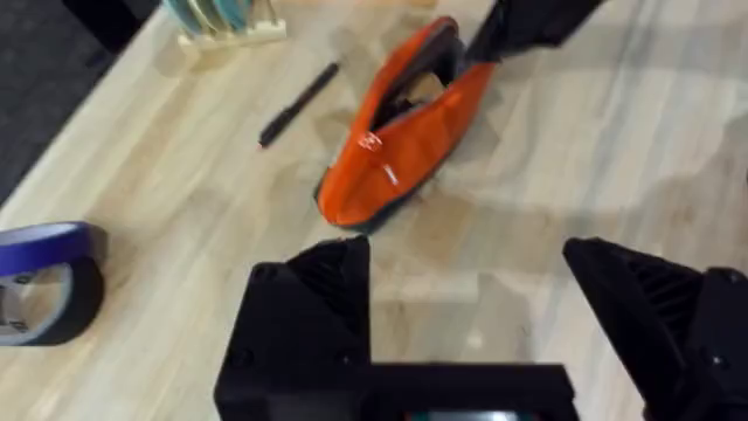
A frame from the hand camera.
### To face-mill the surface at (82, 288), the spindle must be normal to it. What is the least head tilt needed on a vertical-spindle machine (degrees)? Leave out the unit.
89

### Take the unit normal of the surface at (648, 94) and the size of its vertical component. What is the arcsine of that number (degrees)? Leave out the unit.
90

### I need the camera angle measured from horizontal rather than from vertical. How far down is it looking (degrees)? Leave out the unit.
72

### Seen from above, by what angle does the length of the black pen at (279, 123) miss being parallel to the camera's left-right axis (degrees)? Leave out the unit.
51

